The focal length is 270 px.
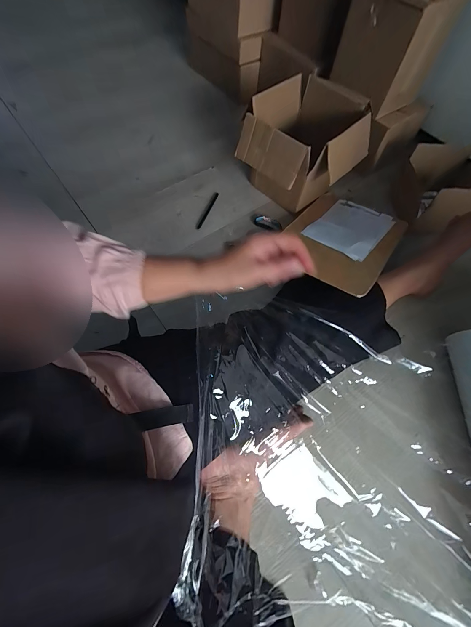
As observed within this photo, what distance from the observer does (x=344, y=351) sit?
492 millimetres

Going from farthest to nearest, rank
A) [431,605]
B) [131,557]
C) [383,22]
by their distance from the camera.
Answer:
1. [383,22]
2. [431,605]
3. [131,557]

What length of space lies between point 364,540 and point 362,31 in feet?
3.410

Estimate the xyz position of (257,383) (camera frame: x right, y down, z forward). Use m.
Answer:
(0.033, 0.106, 0.416)

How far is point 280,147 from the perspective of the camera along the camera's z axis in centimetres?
58.2

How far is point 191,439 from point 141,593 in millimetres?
188

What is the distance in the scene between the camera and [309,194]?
2.355 ft

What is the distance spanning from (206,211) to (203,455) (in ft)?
1.950

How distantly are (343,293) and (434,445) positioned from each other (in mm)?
305

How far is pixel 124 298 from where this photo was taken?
1.062ft

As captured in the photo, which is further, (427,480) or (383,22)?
(383,22)

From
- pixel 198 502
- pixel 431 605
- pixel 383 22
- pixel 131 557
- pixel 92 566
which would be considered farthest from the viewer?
pixel 383 22

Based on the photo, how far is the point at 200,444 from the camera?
0.373m

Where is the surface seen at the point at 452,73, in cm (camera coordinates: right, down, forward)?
(60.0, -66.2, 75.4)

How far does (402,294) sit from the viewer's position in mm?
592

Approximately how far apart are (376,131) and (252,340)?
661mm

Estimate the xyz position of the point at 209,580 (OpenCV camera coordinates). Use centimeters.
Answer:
(-3.2, 32.8, 33.5)

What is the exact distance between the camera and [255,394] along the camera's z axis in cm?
41.5

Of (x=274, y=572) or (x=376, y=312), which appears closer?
(x=274, y=572)

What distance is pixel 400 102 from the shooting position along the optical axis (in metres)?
0.751

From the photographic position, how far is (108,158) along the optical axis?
813 millimetres

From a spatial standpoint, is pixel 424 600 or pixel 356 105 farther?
pixel 356 105

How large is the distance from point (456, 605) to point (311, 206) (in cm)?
80.7
